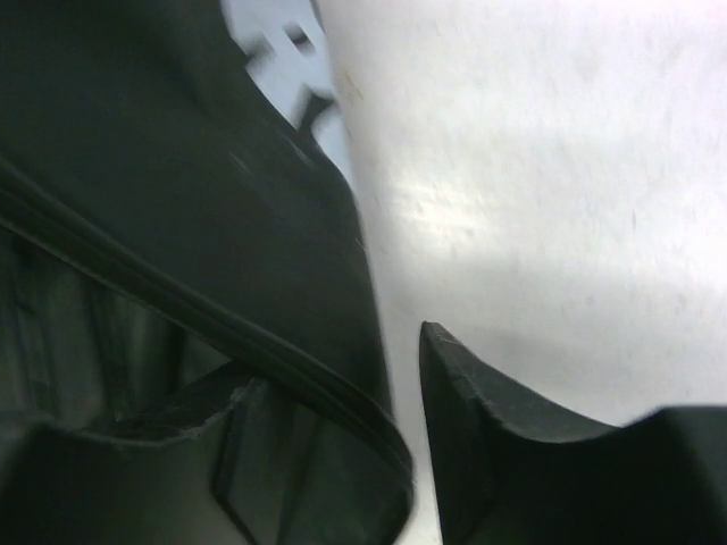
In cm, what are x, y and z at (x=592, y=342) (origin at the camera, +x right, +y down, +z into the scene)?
(10.1, 3.1, 21.6)

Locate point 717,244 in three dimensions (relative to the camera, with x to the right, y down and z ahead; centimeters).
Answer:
(15.1, -1.2, 20.6)

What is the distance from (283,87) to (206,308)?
0.203ft

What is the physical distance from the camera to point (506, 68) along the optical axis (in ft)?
0.723

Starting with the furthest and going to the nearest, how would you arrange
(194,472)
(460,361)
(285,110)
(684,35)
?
(684,35), (285,110), (460,361), (194,472)

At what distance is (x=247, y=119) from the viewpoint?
0.420 feet

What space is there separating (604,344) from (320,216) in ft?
0.484

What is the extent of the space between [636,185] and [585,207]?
23 mm

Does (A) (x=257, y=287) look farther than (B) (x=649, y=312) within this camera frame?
No

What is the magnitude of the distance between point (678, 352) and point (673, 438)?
0.683 feet

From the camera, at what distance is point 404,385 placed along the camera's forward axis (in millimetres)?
232

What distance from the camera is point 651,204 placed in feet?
0.690

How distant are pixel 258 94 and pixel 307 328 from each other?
0.206ft

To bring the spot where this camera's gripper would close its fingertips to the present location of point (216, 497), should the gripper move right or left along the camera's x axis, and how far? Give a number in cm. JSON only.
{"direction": "left", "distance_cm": 2.0}

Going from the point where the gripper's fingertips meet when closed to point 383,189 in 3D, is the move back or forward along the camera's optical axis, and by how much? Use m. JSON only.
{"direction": "forward", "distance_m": 0.082}

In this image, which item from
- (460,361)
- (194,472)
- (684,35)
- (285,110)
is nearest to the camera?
(194,472)

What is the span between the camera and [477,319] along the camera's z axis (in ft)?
0.736

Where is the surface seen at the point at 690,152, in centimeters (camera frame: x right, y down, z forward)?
(14.0, -5.1, 20.7)

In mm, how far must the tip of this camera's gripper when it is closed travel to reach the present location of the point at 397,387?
92

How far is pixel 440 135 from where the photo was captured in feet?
0.742

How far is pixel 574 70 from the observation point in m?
0.215

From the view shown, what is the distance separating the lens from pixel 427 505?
9.06 inches

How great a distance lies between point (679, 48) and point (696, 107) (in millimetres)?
27

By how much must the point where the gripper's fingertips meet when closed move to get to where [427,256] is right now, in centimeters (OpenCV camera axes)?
(3.1, -2.6, 7.9)

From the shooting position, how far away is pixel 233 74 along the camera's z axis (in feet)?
0.411

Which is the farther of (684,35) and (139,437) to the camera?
(684,35)

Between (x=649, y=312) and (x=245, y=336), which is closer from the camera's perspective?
(x=245, y=336)
